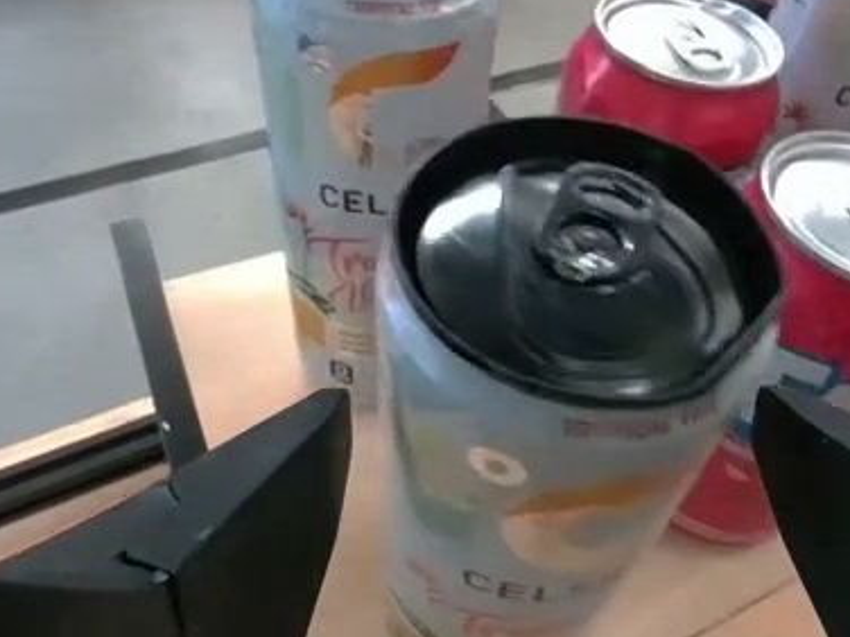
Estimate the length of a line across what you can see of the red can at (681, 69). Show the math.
Real span ~ 5.7 cm
Opposite edges: (585, 36), (776, 103)
Span in pixels = sqrt((776 - 585)**2 + (103 - 36)**2) = 202 px
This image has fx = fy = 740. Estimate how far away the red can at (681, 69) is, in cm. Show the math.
Distance from the camera = focal length * real span / span in pixels = 740 * 5.7 / 202 = 20.9 cm
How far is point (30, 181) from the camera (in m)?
1.692
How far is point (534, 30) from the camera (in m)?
2.449
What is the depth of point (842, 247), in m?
0.157
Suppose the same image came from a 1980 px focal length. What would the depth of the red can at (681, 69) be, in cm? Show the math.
Distance from the camera = focal length * real span / span in pixels = 1980 * 5.7 / 202 = 55.9 cm
